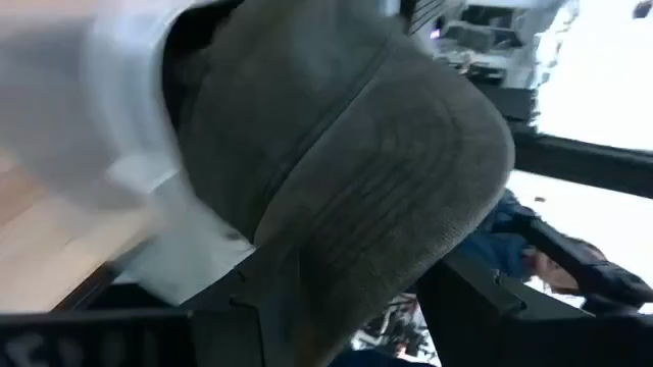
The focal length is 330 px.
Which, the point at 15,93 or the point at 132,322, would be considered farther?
the point at 15,93

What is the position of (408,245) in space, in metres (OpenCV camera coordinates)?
(0.020, 0.015, 0.084)

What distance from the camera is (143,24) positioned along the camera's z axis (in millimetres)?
80

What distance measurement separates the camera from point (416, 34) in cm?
69.5

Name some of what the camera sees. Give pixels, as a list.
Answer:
- pale container wall (111,121)
- olive cap (337,133)

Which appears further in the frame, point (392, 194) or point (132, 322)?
point (392, 194)

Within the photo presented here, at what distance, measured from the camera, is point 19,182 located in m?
0.189

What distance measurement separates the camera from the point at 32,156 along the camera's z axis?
19.1 centimetres

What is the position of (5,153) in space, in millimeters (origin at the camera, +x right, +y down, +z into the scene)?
(-178, -18, 180)

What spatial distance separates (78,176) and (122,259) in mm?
84

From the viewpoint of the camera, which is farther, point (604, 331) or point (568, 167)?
point (568, 167)

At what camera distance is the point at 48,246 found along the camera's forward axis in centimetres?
21.2

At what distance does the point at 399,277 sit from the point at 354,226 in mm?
18

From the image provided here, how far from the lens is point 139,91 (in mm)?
85

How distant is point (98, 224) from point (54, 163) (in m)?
0.057

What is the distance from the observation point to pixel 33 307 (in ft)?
0.700

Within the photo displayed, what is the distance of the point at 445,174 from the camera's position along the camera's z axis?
0.084m

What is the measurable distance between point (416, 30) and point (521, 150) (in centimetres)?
45.5
